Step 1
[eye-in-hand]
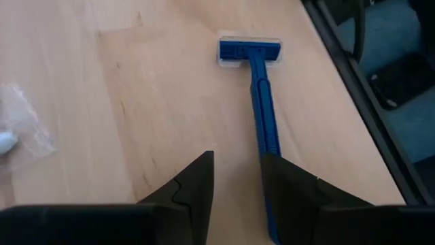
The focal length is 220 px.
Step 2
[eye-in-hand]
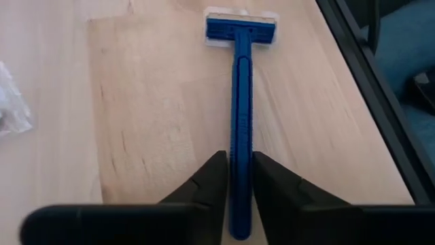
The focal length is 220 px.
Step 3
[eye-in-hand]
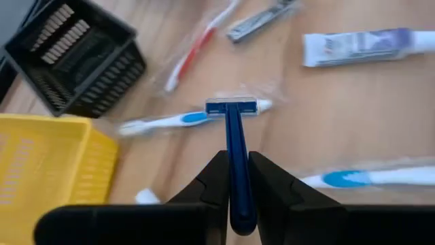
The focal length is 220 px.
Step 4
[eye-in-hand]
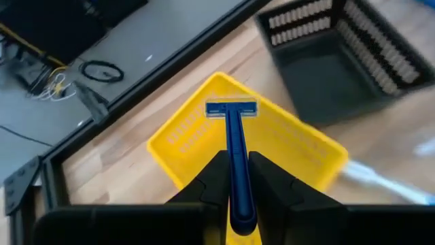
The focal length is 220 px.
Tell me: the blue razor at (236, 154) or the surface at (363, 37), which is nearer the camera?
The blue razor at (236, 154) is closest.
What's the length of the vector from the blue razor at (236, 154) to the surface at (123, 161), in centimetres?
Roughly 24.4cm in a straight line.
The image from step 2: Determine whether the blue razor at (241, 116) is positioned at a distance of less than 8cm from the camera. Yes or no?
no
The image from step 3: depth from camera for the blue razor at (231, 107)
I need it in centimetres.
I'd say 14.4cm.
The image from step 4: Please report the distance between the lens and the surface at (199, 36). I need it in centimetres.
It's 33.6cm away.
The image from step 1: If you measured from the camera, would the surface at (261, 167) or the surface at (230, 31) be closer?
The surface at (261, 167) is closest.
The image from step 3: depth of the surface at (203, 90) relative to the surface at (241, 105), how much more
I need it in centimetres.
Depth difference is 8.9cm.
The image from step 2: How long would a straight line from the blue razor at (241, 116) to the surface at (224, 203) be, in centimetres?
It comes to 4.0cm.
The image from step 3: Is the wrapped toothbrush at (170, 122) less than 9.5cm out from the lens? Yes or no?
no
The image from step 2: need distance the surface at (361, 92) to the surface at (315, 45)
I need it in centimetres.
It's about 3.9cm.
